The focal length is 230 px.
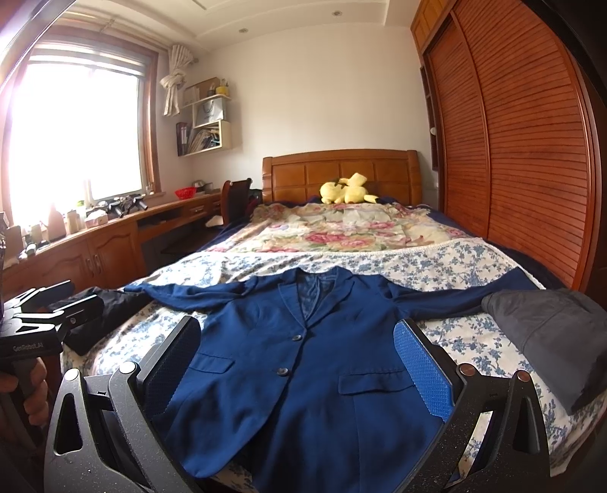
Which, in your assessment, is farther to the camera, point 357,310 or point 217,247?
point 217,247

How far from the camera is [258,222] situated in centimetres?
167.1

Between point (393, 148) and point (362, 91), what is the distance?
0.632 metres

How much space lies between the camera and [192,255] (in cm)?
111.6

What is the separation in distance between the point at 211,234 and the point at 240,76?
1746 mm

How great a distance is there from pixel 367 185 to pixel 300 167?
63.0 centimetres

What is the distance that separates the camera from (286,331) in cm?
49.3

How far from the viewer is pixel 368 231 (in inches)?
50.56

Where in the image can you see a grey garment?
[550,334]

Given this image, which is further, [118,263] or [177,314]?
[118,263]

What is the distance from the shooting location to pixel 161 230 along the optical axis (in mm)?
1454

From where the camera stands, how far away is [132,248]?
3.909 ft

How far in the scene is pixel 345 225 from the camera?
1494mm

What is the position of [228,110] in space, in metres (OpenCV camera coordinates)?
(-0.720, -1.491, 2.069)

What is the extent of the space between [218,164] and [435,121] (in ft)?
7.003

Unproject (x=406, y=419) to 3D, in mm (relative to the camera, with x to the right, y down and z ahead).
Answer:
(149, 227, 228)

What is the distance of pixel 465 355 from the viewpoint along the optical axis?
329mm

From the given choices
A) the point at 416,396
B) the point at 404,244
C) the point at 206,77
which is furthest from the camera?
the point at 206,77
